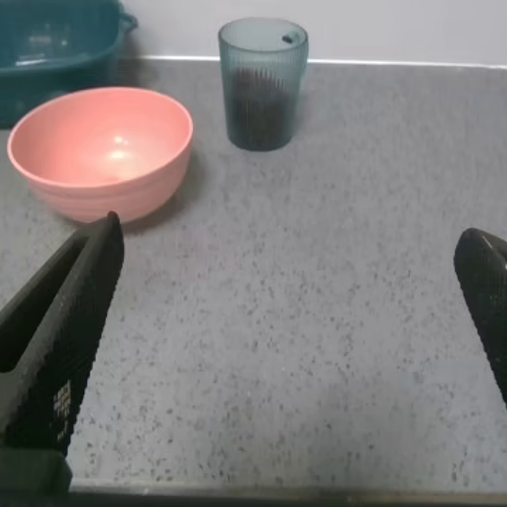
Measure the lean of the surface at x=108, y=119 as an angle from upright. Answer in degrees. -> 16°.
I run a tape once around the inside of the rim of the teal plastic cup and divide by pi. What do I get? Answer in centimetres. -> 7.8 centimetres.
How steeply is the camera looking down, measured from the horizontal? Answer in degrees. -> 46°.
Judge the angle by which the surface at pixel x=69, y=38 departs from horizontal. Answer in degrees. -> 68°.
